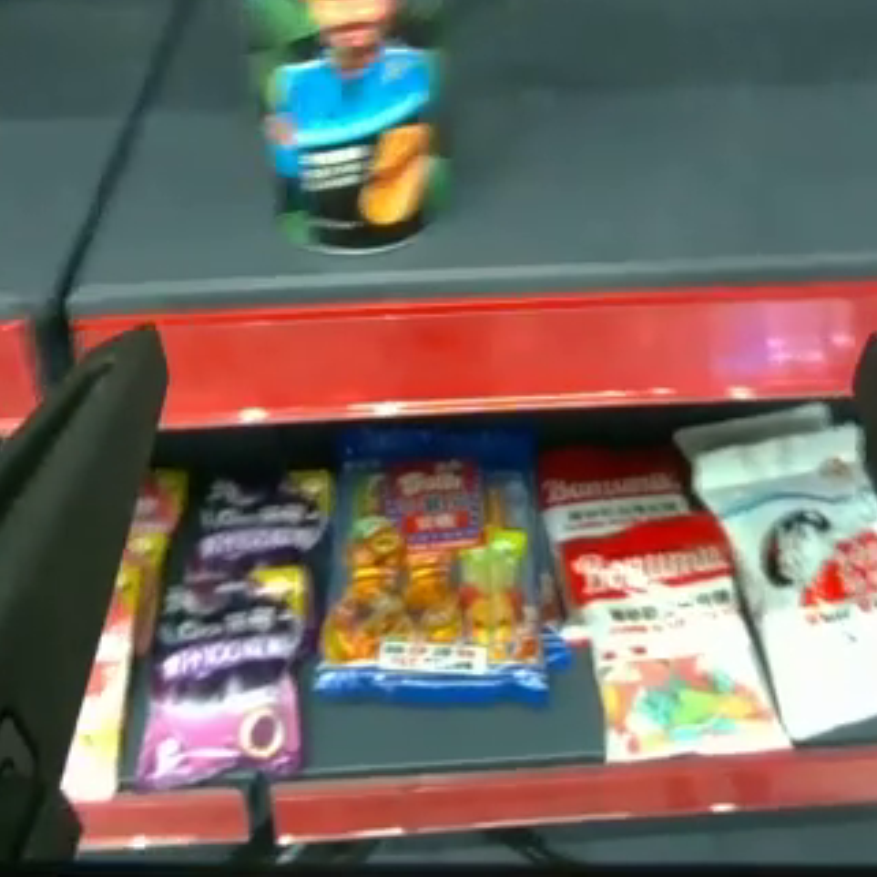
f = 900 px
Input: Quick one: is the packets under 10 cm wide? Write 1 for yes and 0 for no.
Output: 0
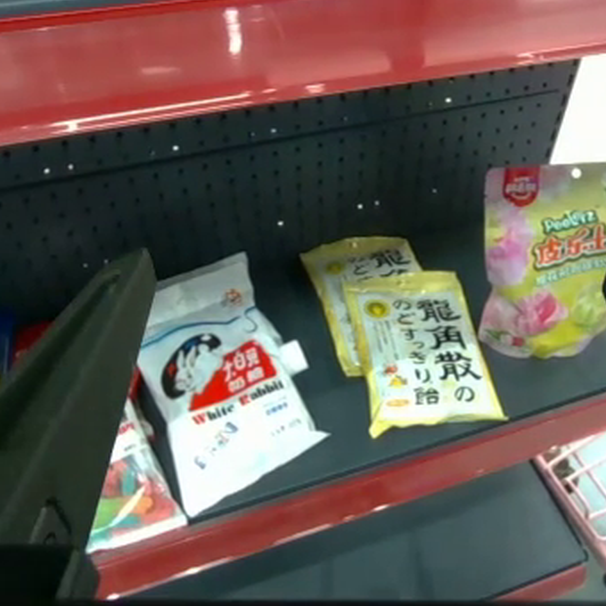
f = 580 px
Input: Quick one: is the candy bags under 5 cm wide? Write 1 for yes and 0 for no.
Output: 0
